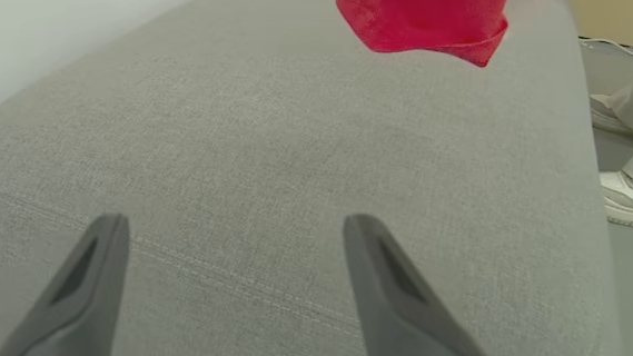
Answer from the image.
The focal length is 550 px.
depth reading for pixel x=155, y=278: 35 centimeters
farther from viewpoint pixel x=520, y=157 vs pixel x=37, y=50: Pixel x=37, y=50
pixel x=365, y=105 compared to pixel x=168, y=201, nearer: Pixel x=168, y=201
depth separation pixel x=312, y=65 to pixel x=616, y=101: 65 centimeters
